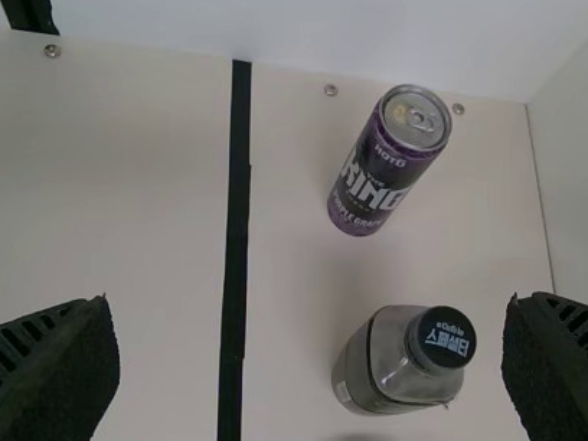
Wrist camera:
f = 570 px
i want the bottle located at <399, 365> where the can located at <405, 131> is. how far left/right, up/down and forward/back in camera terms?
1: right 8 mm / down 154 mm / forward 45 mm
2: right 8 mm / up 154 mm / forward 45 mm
2
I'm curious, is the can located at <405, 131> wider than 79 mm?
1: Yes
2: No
2
